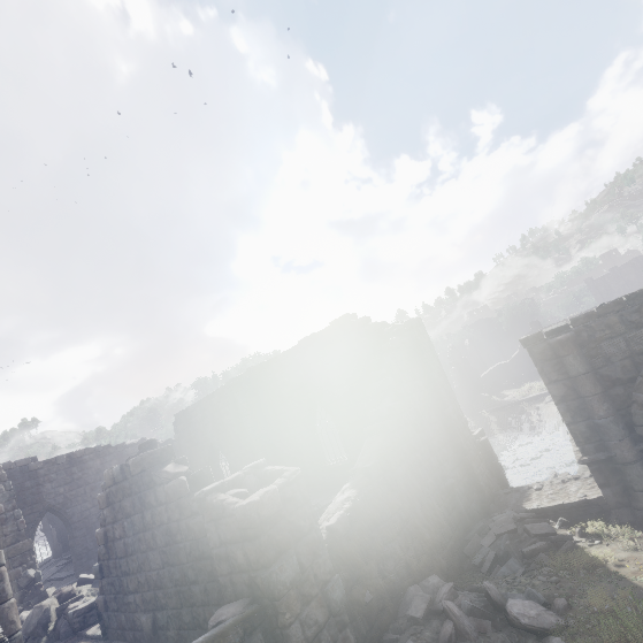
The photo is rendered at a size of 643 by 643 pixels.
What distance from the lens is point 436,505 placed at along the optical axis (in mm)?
10571

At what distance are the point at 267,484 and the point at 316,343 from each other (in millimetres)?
10426

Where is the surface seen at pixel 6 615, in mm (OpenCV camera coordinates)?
(-4798, 4522, 5620)

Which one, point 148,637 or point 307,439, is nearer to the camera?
point 148,637

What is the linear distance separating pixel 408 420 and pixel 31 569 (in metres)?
15.5

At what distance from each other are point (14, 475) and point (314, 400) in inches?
639

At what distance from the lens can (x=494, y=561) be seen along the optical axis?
9.42 m

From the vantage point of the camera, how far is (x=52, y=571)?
2221cm

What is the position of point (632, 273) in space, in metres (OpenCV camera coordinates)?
(62.32, -9.29, 72.48)

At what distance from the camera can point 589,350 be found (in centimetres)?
1025

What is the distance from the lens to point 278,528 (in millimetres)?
5987

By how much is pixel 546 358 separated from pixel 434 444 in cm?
448

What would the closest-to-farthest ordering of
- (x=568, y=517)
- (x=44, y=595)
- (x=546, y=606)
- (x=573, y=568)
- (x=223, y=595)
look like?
1. (x=223, y=595)
2. (x=546, y=606)
3. (x=573, y=568)
4. (x=568, y=517)
5. (x=44, y=595)

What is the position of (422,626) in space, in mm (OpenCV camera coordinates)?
(1931, 5826, 6798)

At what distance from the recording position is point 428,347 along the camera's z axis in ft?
47.9

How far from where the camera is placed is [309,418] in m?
17.9

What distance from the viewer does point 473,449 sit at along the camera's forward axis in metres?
13.7

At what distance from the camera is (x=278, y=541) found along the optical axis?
589cm

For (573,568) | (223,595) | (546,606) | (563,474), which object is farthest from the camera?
(563,474)

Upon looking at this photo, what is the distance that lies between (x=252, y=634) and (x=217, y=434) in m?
17.3

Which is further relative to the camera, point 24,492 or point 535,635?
point 24,492

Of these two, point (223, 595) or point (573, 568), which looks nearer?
point (223, 595)

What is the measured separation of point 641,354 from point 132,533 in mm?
13666
